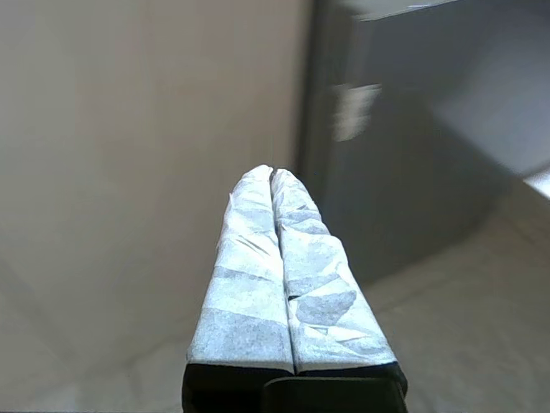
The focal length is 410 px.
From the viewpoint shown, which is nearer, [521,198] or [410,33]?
[410,33]

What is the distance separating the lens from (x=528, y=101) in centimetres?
92.4

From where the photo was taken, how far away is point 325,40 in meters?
0.59

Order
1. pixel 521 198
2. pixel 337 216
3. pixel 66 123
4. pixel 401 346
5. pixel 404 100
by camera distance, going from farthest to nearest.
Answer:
pixel 521 198 > pixel 401 346 > pixel 337 216 > pixel 404 100 > pixel 66 123

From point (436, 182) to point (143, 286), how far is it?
67.1cm

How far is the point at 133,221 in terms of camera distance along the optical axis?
67.0cm

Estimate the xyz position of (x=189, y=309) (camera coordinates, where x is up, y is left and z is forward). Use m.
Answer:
(-0.240, 0.201, 0.950)

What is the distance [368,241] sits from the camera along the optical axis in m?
0.98

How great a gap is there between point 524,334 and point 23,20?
129.1 cm

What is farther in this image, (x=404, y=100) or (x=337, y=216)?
(x=337, y=216)

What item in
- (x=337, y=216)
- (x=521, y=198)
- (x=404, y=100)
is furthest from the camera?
(x=521, y=198)

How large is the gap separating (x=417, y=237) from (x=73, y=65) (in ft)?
3.09

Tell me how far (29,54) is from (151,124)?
17.6 centimetres

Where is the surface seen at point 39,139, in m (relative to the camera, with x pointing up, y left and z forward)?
(0.084, 0.294, 0.487)

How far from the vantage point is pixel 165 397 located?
96.3 centimetres

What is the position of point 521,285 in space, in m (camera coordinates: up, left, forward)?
(-0.225, -0.701, 1.253)

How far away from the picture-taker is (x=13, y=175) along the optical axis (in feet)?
1.65

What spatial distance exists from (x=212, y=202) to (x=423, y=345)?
2.343 ft

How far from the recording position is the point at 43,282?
656 mm

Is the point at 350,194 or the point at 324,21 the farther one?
the point at 350,194

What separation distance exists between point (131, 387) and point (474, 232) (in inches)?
43.70

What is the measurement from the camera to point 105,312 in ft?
2.62

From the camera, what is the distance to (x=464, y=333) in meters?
1.14
